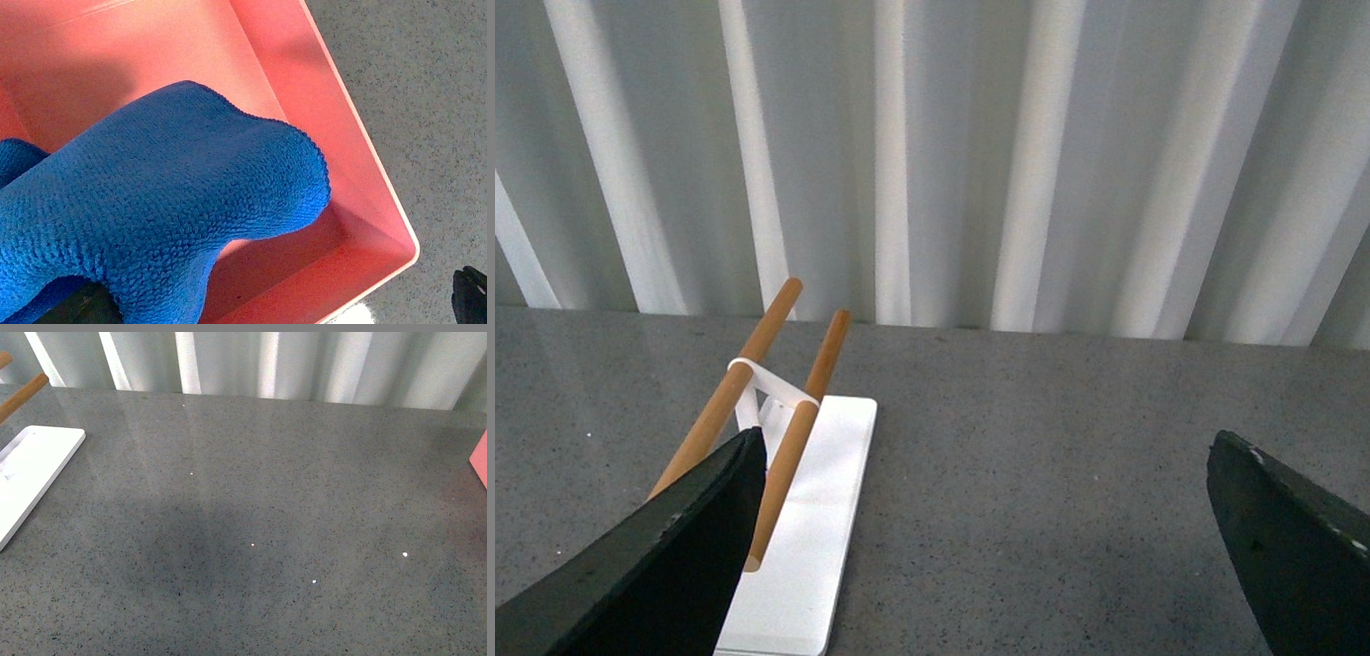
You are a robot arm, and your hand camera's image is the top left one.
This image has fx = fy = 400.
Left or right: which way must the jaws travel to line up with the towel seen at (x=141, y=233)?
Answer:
My answer: left.
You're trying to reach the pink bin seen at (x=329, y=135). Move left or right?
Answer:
Right, judging by the image.
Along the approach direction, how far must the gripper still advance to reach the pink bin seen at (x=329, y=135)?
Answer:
Still 233 millimetres.
